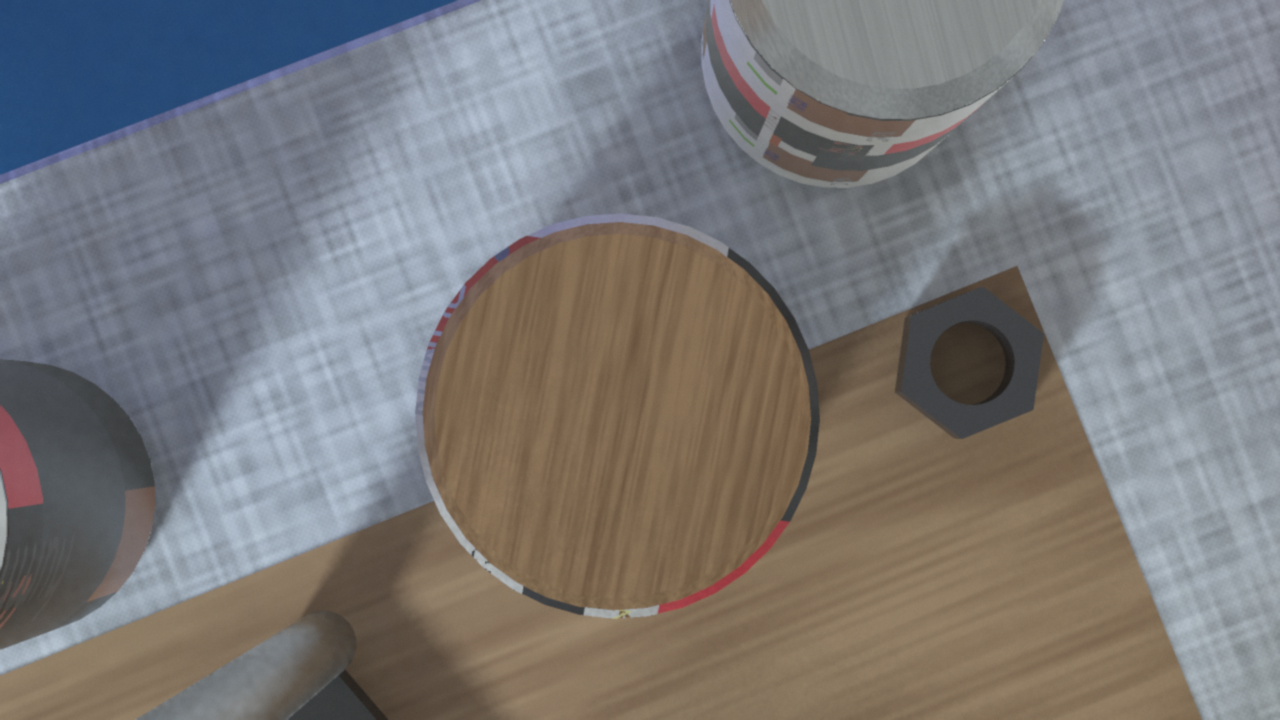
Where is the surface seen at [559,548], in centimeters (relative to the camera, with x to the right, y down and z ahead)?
(-1.2, 2.9, 42.1)

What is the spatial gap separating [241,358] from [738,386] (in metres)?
0.151

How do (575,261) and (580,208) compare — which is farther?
(580,208)

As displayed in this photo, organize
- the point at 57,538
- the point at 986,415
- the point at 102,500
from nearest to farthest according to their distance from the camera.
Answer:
the point at 57,538 < the point at 102,500 < the point at 986,415

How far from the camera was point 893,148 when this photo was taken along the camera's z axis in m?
0.458

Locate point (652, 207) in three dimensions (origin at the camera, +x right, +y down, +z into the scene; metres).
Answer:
(0.002, -0.030, 0.540)

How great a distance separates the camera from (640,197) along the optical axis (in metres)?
0.540

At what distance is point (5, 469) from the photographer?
1.355 feet

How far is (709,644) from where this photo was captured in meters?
0.538

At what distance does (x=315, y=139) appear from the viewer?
0.540m

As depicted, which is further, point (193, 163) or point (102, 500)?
point (193, 163)

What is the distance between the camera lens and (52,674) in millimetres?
538

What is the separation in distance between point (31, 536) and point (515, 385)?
0.260 feet

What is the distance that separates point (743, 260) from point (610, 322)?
3.1 centimetres

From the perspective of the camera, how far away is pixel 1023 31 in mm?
407

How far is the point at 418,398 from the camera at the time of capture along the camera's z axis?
0.441 m

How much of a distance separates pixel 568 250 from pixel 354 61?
0.440 ft

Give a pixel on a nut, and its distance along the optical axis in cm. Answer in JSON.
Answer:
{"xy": [1012, 342], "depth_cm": 52.6}
